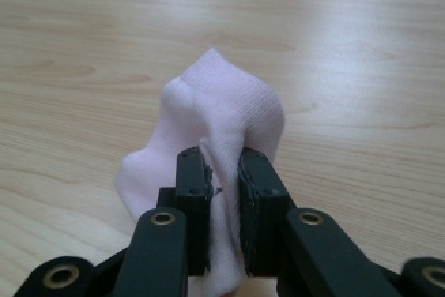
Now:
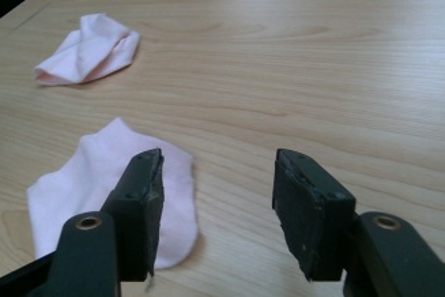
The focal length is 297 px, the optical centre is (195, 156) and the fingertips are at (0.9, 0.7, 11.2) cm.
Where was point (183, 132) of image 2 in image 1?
out of view
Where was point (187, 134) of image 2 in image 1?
out of view
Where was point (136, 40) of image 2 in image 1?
out of view
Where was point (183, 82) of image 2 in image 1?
out of view
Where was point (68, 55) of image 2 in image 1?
out of view
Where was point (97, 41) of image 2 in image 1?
out of view
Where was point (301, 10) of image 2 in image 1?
[133, 53]
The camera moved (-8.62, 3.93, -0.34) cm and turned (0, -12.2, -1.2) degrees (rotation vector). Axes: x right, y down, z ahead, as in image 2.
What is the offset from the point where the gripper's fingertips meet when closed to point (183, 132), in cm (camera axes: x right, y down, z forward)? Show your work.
Same point in image 1: out of view, so can't triangulate
Depth by eye ≈ 19.7 cm
Right of the camera = (x − centre x) × depth ÷ focal length = (183 − 195) × 19.7 ÷ 297 = -0.8 cm
Down from the camera = (y − centre y) × depth ÷ focal length = (132 − 156) × 19.7 ÷ 297 = -1.6 cm
Offset = (right, down, depth) − fingertips = (-0.8, -1.6, 19.7) − (0.9, 0.7, 11.2) = (-1.7, -2.3, 8.5) cm
Would closing now pinch that exact spot? no
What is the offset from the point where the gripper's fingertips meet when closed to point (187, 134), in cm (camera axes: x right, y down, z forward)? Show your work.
Same point in image 1: out of view, so can't triangulate
Depth by eye ≈ 19.5 cm
Right of the camera = (x − centre x) × depth ÷ focal length = (187 − 195) × 19.5 ÷ 297 = -0.5 cm
Down from the camera = (y − centre y) × depth ÷ focal length = (134 − 156) × 19.5 ÷ 297 = -1.4 cm
Offset = (right, down, depth) − fingertips = (-0.5, -1.4, 19.5) − (0.9, 0.7, 11.2) = (-1.4, -2.1, 8.3) cm
Would closing now pinch that exact spot? no
